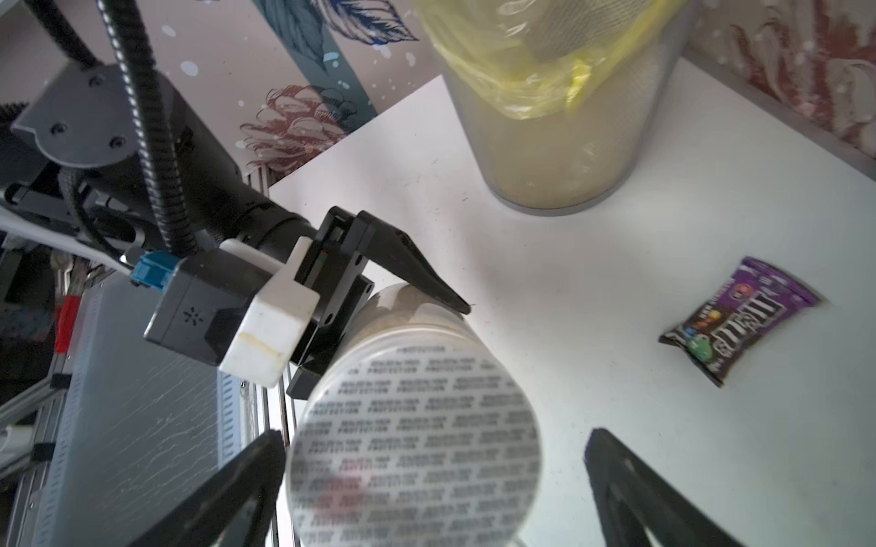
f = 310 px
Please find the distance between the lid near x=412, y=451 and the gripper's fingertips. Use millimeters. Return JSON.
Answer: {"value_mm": 9}
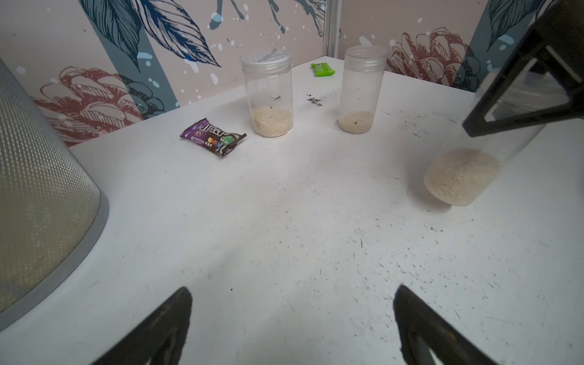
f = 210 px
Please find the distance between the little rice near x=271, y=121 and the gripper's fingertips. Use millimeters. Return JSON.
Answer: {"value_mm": 312}
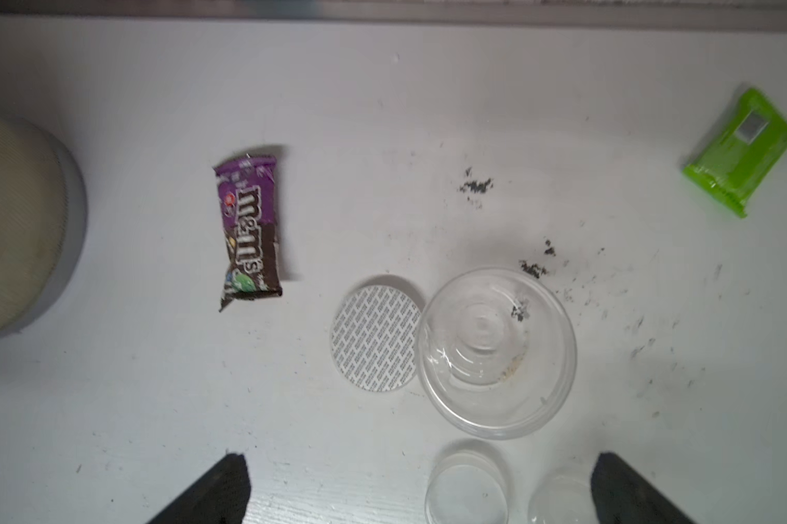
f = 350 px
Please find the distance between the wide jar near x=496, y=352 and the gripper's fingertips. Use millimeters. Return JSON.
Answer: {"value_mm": 206}
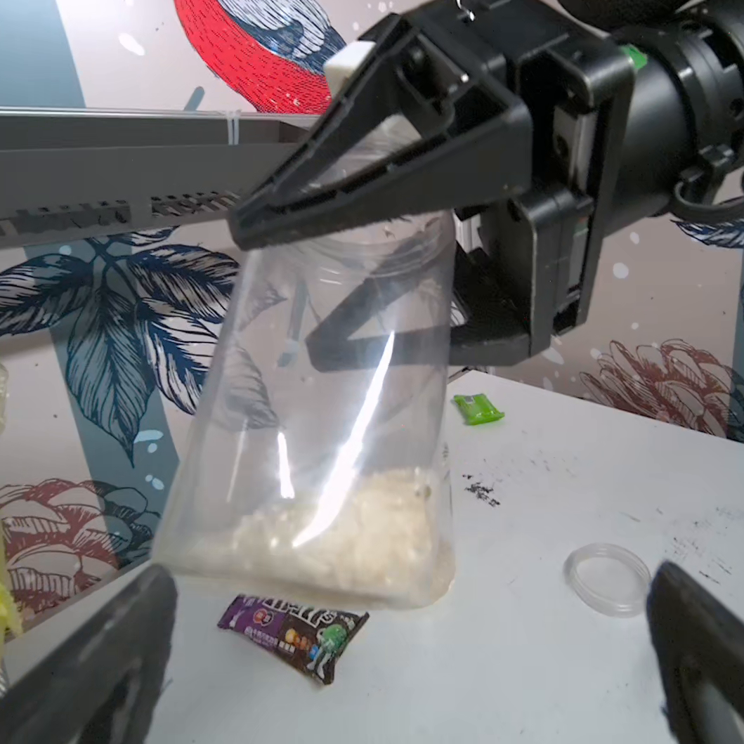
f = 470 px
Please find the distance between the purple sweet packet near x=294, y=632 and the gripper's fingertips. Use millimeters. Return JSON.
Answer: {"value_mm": 362}
